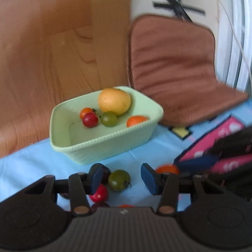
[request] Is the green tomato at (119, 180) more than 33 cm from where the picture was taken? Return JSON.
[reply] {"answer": false}
